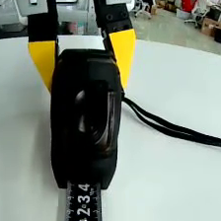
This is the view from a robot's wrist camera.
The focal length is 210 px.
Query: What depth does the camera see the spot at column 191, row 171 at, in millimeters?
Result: ~179 millimeters
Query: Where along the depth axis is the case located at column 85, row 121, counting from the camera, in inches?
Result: ~5.0 inches
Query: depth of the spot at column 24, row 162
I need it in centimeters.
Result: ~16.2 centimeters
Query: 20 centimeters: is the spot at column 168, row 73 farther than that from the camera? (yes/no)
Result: Yes
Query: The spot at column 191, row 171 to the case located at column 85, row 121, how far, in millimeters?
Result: ~116 millimeters
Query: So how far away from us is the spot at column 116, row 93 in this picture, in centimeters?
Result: ~13.2 centimeters
